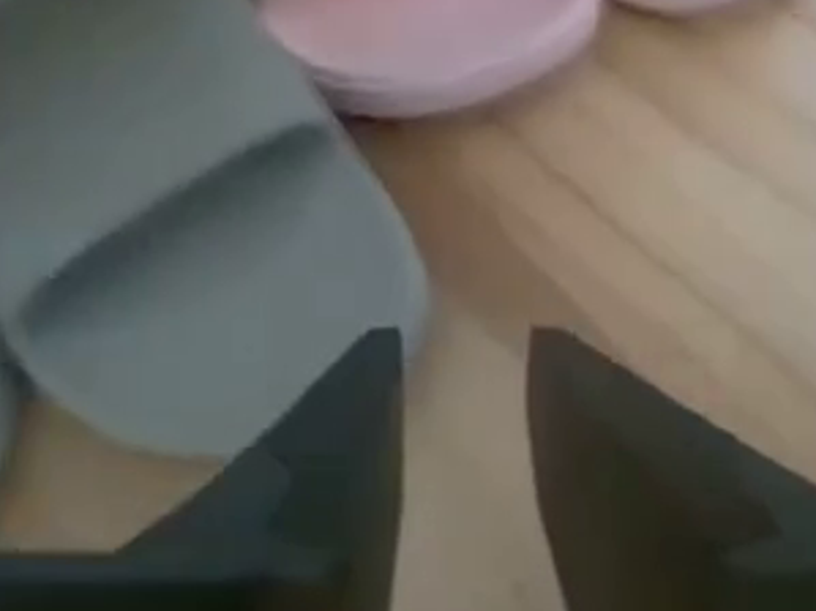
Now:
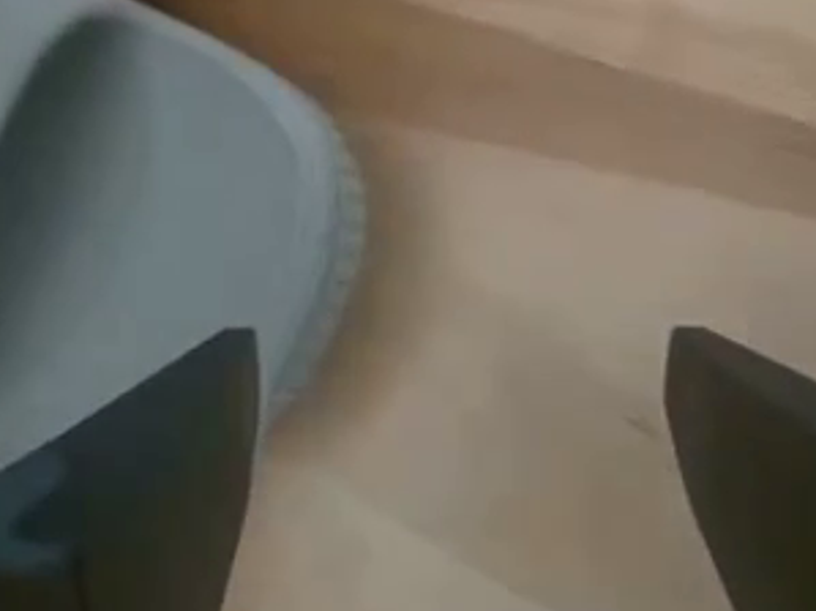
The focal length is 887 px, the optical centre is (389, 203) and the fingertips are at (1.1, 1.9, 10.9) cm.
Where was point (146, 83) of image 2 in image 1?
[318, 184]
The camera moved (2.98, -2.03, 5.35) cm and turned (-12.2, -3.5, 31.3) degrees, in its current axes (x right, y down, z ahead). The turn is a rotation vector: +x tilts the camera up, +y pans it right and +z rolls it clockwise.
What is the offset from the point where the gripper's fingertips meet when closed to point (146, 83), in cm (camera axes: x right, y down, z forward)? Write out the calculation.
Match in image 1: (318, 184)
Lens distortion: small
Corrected for the turn = (318, 184) rotated by (12.2, 3.5, -31.3) degrees = (318, 28)
Parallax in x = 318 - 146 = 172 px
Pixels from centre = 318 - 389 = -71 px
Depth = (focal length * move right - pixels from centre * move ahead) / parallax = (887 * 2.98 - (-71) * 5.35) / 172 = (2643.26 - (-379.85)) / 172 = 3023.11 / 172 = 17.6 cm
Right of the camera = (x - centre x) * depth / focal length = (146 - 389) * 17.6 / 887 = -4.8 cm
Down from the camera = (y - centre y) * depth / focal length = (83 - 203) * 17.6 / 887 = -2.4 cm
From the fingertips = (right, down, depth) - fingertips = (-4.8, -2.4, 17.6) - (1.1, 1.9, 10.9) = (-5.9, -4.3, 6.7) cm
Between the fingers? no
